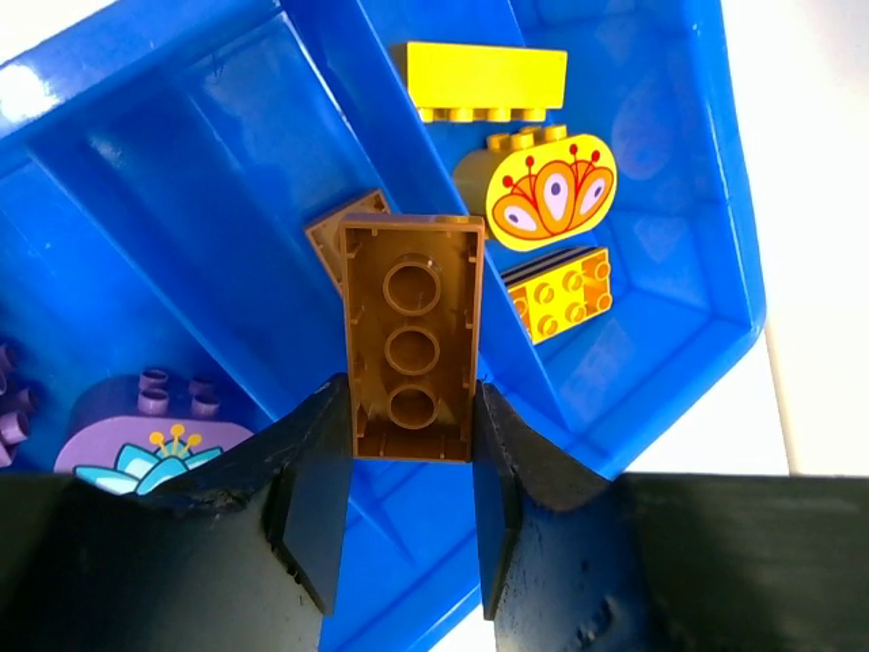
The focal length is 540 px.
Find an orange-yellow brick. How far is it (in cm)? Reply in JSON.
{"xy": [560, 291], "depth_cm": 24.1}
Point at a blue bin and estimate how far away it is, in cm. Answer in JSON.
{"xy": [679, 313], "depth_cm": 23.8}
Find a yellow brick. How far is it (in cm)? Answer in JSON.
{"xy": [477, 79], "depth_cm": 17.6}
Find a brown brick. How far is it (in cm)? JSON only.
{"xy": [409, 326], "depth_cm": 12.9}
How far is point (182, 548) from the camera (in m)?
0.049
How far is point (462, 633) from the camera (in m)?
0.324
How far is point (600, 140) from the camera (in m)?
0.212
